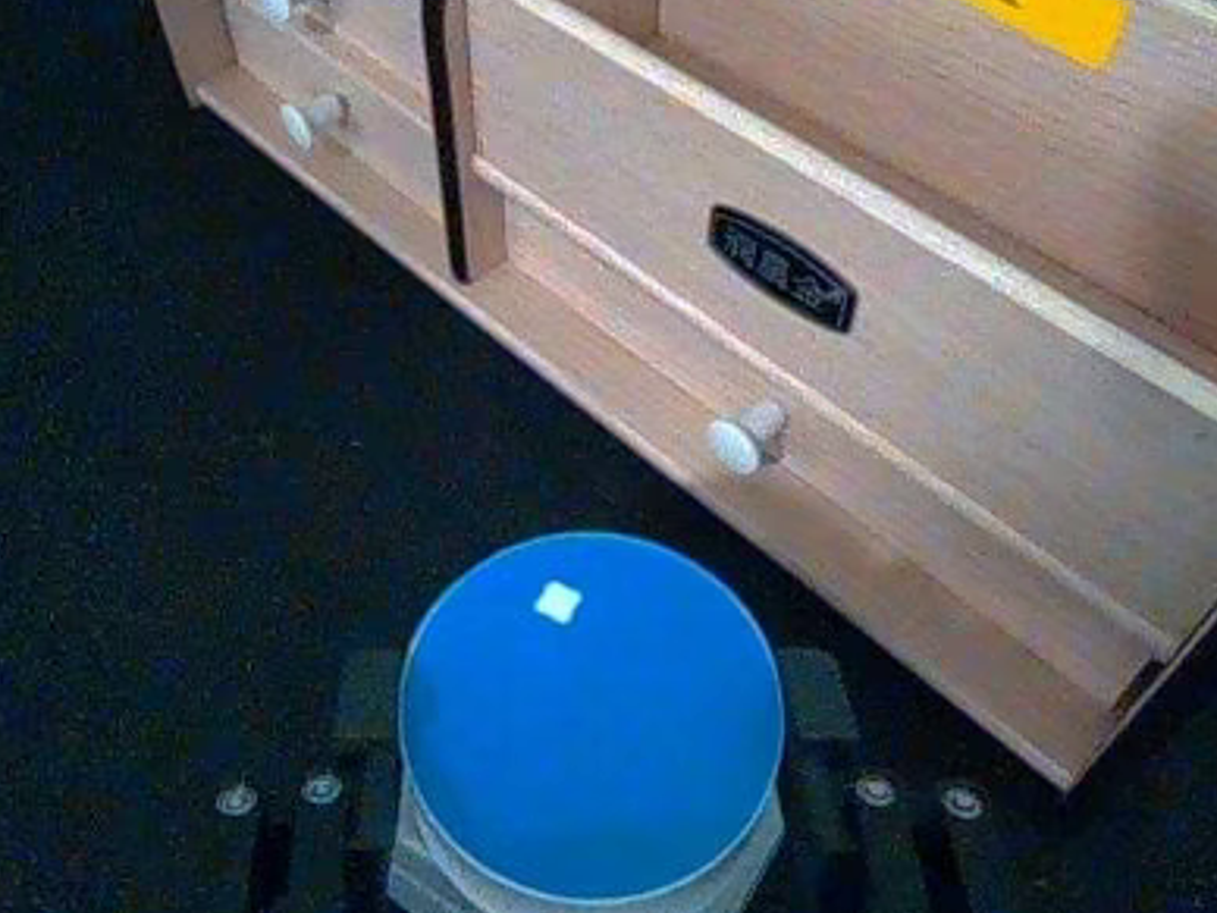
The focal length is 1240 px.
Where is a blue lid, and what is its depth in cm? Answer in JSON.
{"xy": [591, 701], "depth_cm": 15.5}
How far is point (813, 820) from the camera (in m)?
0.139
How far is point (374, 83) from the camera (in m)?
0.280
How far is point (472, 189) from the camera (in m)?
0.266
